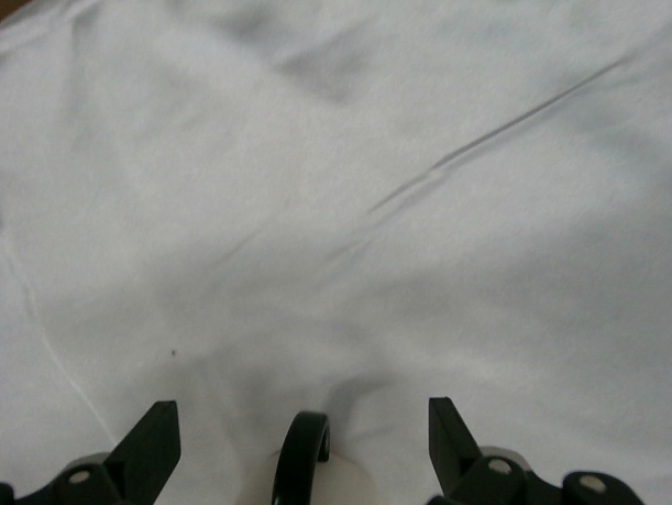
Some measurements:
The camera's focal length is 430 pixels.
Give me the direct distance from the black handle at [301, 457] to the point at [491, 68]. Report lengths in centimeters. 19.5 centimeters
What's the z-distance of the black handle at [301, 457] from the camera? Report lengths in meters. 0.174 meters
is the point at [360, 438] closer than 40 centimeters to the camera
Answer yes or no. Yes
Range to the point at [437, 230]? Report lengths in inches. 8.6 inches
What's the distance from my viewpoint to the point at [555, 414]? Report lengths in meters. 0.225 meters
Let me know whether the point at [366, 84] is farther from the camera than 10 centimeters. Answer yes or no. Yes
